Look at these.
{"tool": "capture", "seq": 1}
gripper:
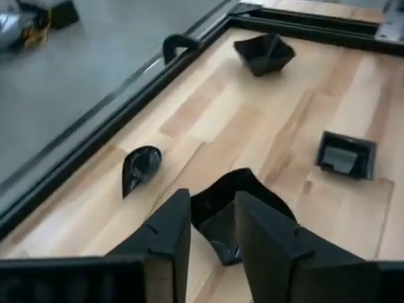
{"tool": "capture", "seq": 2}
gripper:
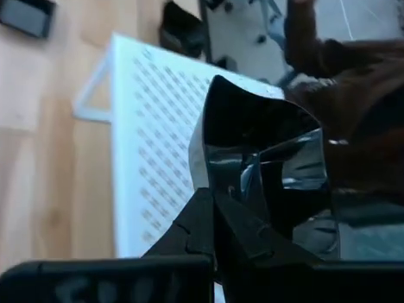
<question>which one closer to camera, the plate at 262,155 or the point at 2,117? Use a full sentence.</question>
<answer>Comparing the plate at 262,155 and the point at 2,117, the smaller distance from the camera belongs to the plate at 262,155.</answer>
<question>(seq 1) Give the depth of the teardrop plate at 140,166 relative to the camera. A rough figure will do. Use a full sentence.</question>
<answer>The picture puts the teardrop plate at 140,166 at a depth of 0.36 meters.</answer>
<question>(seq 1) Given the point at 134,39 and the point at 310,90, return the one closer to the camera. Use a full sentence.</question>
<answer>Depth-wise, of the point at 134,39 and the point at 310,90, the nearer is the point at 310,90.</answer>
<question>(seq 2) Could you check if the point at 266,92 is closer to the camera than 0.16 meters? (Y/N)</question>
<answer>N.</answer>
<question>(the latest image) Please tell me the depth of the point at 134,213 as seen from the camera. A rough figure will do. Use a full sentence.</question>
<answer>The distance from the camera to the point at 134,213 is 0.20 meters.</answer>
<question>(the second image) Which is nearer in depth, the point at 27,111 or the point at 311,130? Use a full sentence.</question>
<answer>When the point at 27,111 and the point at 311,130 are compared by distance to the camera, the closer is the point at 311,130.</answer>
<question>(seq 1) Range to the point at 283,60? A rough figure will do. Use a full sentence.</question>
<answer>Looking through the camera, the point at 283,60 is about 0.47 meters away.</answer>
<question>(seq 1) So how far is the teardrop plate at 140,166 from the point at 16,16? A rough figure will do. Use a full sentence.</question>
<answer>The 3D distance between the teardrop plate at 140,166 and the point at 16,16 comes to 3.15 meters.</answer>
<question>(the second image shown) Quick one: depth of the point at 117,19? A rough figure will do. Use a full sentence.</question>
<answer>Relative to the camera, the point at 117,19 sits at a depth of 0.43 meters.</answer>
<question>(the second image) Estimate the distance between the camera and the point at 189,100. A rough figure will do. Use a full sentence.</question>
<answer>The point at 189,100 lies at roughly 0.26 meters from the camera.</answer>
